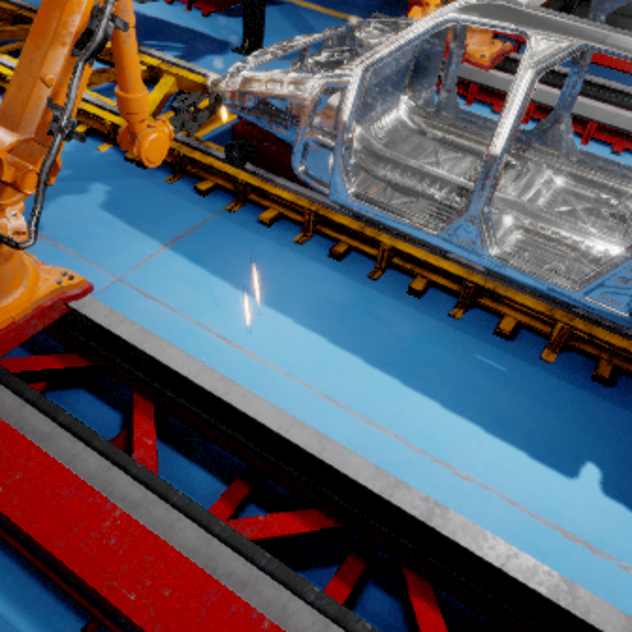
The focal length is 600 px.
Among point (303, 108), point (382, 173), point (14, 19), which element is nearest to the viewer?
point (303, 108)

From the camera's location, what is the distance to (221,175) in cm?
501

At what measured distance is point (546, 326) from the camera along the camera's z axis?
13.1ft

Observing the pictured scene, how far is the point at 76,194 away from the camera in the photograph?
4754 millimetres

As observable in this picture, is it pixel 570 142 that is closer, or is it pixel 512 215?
pixel 512 215

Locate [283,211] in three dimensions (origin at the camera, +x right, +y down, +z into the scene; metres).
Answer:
(-0.26, -0.81, 4.70)

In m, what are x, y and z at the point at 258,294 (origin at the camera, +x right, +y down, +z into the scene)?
(-0.39, -0.14, 4.09)

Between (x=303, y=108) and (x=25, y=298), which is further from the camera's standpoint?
(x=303, y=108)

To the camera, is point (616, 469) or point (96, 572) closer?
point (96, 572)

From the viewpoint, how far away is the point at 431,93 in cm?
517

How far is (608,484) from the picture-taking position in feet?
10.6

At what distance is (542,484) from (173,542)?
1948mm

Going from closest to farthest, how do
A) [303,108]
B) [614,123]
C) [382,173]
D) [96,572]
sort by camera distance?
[96,572] → [303,108] → [382,173] → [614,123]

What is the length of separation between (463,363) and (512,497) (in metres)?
0.93

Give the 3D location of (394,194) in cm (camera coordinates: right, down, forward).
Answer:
(59, -91, 455)

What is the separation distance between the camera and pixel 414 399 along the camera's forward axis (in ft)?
11.6

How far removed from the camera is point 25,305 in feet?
10.3

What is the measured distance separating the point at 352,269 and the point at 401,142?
1434 mm

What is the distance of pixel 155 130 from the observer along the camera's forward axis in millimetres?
3714

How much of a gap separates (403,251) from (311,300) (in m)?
0.75

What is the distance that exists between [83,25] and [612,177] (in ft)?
12.9

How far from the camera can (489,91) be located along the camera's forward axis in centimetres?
664

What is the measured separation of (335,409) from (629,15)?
29.0ft
